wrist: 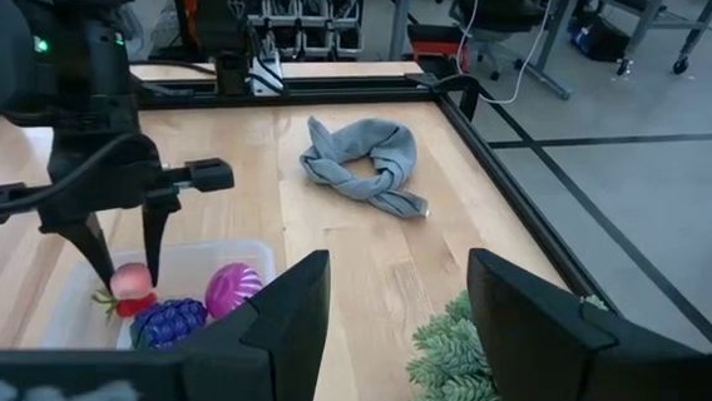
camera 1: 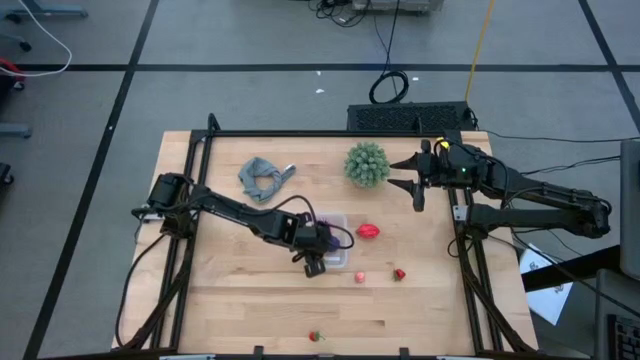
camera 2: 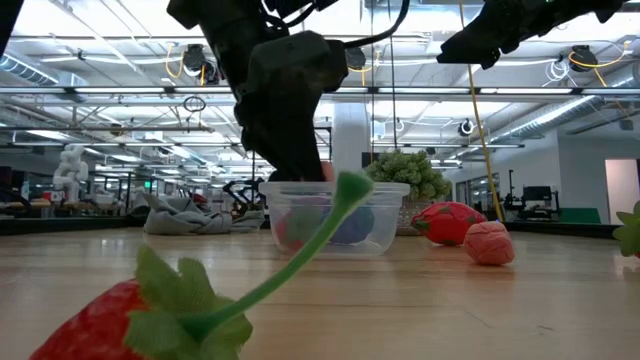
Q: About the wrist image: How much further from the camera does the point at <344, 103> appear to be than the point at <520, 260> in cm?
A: About 25.8 centimetres.
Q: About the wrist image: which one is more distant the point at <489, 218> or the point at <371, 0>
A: That would be the point at <371, 0>.
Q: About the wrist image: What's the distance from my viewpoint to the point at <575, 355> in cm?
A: The camera is 6.0 centimetres from the point at <575, 355>.
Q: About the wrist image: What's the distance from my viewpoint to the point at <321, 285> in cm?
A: Roughly 8.9 centimetres from the viewpoint.
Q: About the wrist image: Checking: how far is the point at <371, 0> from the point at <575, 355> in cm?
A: Estimated: 451.5 centimetres.
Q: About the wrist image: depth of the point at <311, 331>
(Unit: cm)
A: Depth: 8.2 centimetres.
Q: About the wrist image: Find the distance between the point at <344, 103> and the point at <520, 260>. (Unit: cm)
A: Roughly 41.4 centimetres.
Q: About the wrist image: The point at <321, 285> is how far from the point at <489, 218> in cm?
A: ~46.6 centimetres
